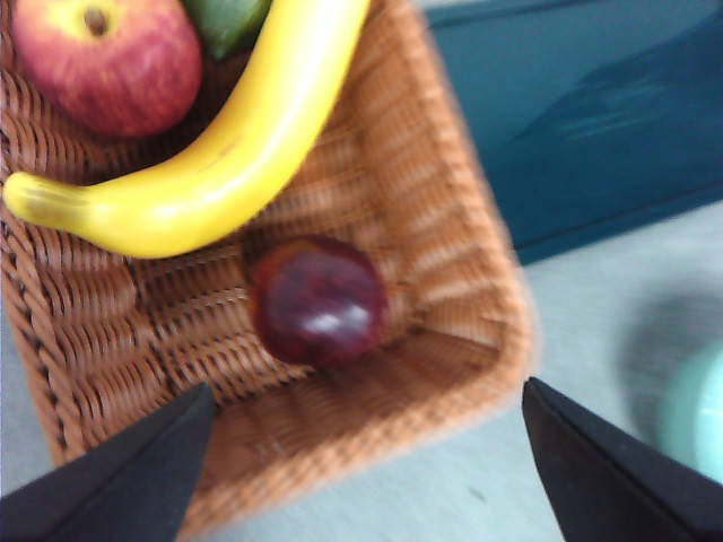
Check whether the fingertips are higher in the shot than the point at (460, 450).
Yes
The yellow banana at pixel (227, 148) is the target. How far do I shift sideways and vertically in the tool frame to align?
Left 6.3cm; up 4.3cm
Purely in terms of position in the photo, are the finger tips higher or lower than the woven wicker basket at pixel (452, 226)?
Lower
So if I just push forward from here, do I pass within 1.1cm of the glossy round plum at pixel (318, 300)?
No
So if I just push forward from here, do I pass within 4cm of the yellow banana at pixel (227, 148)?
No
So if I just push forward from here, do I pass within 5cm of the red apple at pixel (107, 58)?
No
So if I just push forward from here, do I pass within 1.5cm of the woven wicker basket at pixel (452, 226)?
No
